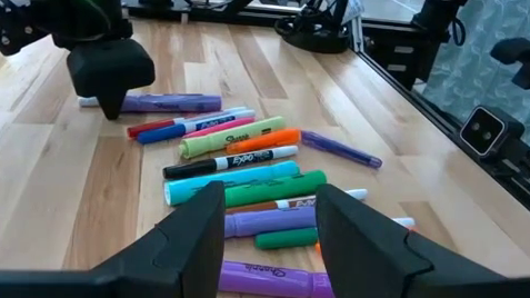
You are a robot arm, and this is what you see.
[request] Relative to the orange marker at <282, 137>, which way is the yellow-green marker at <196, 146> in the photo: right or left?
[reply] Left.
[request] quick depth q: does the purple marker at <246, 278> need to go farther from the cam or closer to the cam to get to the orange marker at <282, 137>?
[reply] Farther.
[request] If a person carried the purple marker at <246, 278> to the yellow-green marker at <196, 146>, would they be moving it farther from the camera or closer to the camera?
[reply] Farther.
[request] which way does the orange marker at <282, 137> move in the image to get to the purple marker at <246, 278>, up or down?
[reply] Down.
